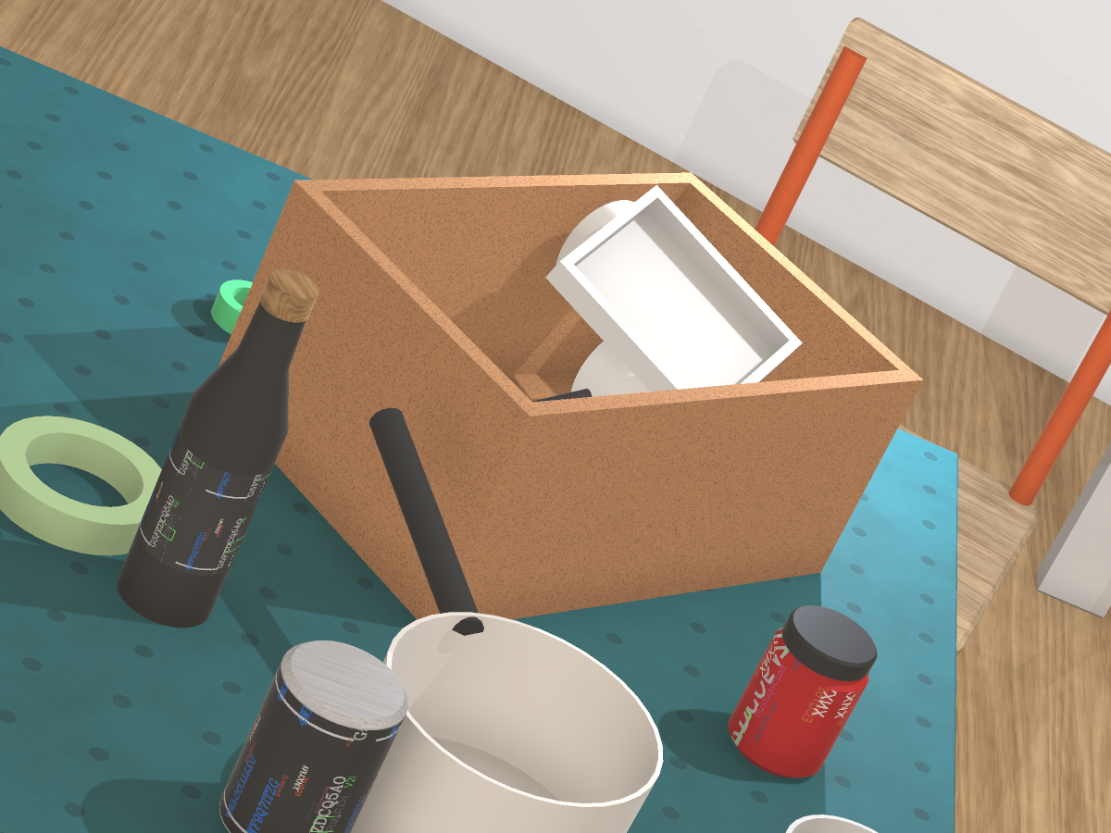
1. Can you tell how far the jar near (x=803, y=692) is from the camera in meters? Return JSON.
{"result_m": 2.04}
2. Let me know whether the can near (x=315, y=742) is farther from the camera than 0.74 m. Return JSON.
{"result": true}
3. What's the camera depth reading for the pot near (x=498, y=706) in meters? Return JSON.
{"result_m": 1.95}
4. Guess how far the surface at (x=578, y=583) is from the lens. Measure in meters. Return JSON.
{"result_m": 2.13}
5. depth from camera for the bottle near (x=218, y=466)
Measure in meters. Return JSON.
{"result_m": 1.89}
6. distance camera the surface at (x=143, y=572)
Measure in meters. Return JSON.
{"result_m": 1.94}
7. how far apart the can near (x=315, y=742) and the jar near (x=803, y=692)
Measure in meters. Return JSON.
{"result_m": 0.40}
